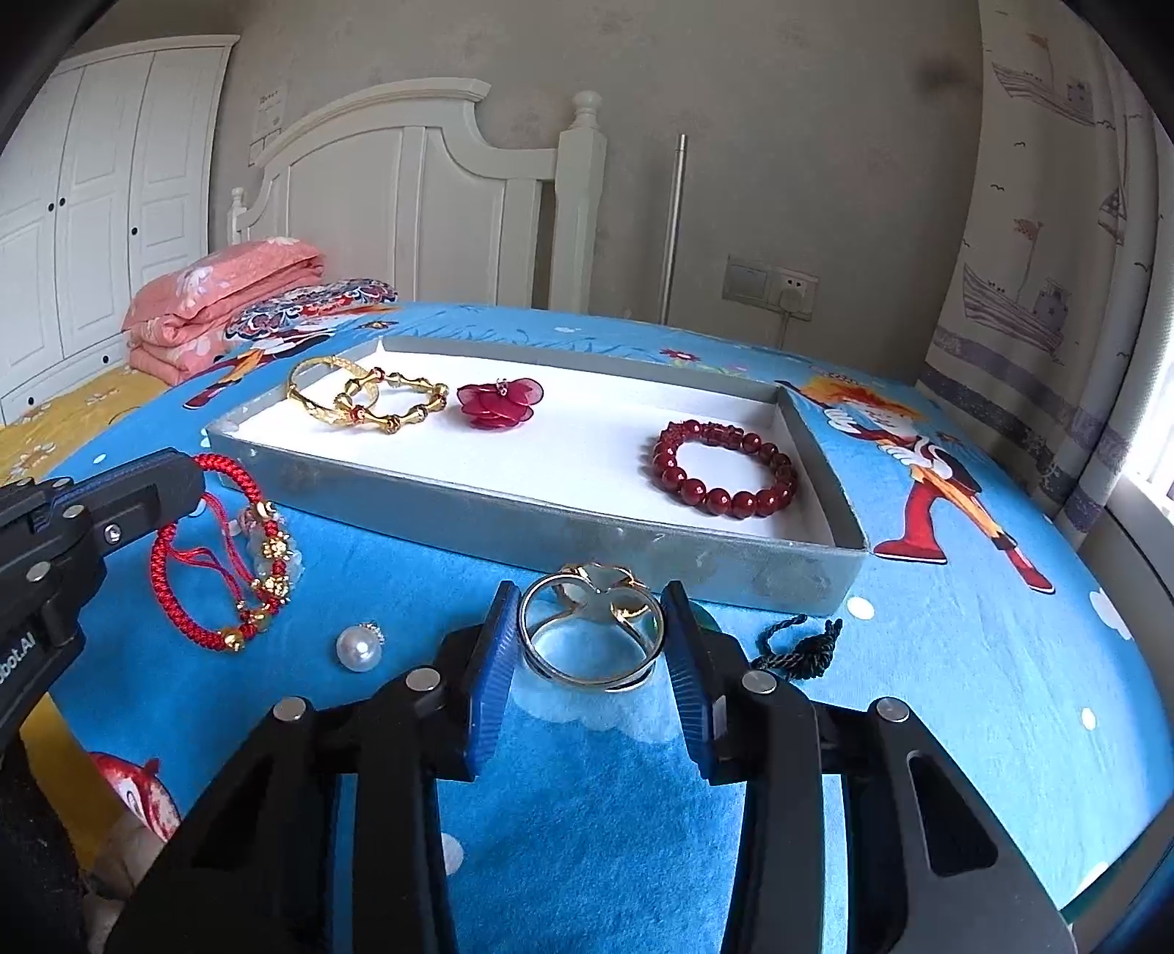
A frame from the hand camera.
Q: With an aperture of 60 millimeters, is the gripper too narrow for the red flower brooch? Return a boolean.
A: False
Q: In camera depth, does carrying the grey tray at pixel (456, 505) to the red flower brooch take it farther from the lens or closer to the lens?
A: Farther.
